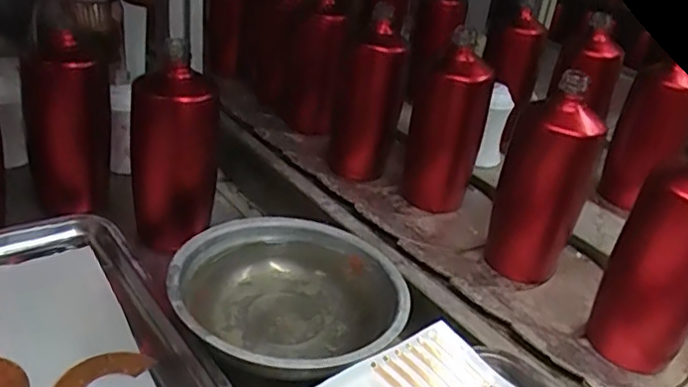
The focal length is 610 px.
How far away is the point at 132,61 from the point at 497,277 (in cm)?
51.6

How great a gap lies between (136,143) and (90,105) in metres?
0.098

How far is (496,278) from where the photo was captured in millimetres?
631

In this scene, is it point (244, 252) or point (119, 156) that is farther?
point (119, 156)

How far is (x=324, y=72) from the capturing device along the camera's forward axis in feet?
2.853

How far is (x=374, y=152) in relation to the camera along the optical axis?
2.569ft

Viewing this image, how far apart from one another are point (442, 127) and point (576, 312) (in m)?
0.240

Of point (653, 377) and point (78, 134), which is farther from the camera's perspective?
point (78, 134)

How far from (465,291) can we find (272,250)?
0.191m

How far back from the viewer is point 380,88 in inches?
28.75

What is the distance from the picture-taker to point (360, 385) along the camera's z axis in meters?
0.423

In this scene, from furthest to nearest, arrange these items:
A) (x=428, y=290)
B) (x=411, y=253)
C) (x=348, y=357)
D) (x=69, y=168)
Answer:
1. (x=69, y=168)
2. (x=411, y=253)
3. (x=428, y=290)
4. (x=348, y=357)

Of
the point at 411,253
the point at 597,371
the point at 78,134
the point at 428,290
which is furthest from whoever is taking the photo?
the point at 78,134

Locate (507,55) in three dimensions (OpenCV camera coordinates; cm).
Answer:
(24.0, -20.4, 90.6)

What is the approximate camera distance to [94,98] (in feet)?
2.152

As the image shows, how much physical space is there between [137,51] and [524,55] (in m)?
0.534

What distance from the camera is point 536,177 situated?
59.5 centimetres

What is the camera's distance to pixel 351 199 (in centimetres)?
71.6

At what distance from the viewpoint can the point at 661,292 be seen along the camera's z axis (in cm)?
50.5

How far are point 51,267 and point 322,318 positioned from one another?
0.267 meters

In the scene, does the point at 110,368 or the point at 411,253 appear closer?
the point at 110,368

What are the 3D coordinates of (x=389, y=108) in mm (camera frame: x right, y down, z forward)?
(55, -104, 754)

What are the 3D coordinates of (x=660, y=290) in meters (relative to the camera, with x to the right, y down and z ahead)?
(0.260, 0.079, 0.505)
